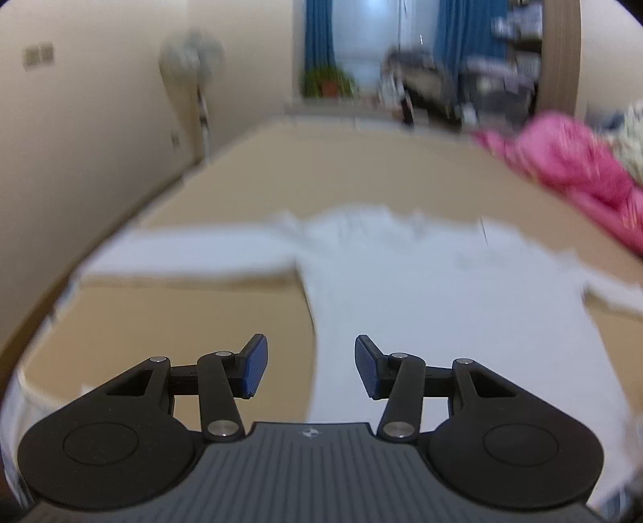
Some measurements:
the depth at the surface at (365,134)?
1.172 metres.
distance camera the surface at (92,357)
0.255 metres.
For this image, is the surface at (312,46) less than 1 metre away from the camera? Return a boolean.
False
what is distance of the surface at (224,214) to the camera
0.529 metres.
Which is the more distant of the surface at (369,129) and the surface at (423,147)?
The surface at (369,129).
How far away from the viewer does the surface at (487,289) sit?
0.362 metres.
